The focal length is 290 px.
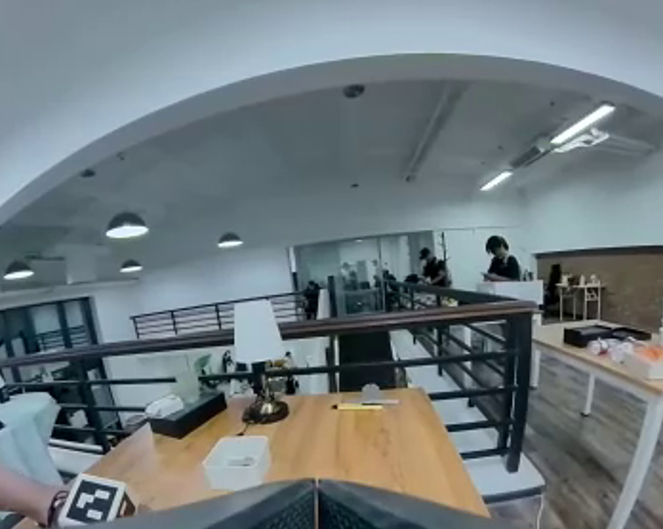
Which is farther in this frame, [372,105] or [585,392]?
[372,105]

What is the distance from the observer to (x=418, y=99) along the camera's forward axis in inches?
151.02

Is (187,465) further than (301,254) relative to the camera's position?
No

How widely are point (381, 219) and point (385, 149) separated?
1.421 meters

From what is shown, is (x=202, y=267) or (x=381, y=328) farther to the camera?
(x=202, y=267)

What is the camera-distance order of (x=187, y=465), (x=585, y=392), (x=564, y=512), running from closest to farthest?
1. (x=187, y=465)
2. (x=564, y=512)
3. (x=585, y=392)

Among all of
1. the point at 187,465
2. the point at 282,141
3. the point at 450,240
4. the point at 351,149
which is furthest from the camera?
the point at 450,240

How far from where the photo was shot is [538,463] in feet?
4.072

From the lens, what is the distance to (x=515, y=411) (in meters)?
1.152

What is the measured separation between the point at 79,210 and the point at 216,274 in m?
3.130

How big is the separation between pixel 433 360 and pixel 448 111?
3.738m

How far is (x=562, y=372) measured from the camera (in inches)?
98.39

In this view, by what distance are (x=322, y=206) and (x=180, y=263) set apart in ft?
11.311

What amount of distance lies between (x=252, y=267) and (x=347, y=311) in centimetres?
228.1

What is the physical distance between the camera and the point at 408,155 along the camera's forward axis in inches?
214.38

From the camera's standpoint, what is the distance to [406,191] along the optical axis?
19.770 ft

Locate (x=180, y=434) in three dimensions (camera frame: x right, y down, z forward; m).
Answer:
(-0.467, 0.494, 0.700)

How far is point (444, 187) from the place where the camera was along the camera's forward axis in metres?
5.929

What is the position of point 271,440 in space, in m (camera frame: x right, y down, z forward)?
(-0.167, 0.476, 0.677)

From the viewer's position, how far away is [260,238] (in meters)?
6.233

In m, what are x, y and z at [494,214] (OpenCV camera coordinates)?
(3.385, -1.184, 5.808)

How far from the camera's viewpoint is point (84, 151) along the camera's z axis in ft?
4.526

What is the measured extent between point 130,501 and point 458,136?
5.447 metres
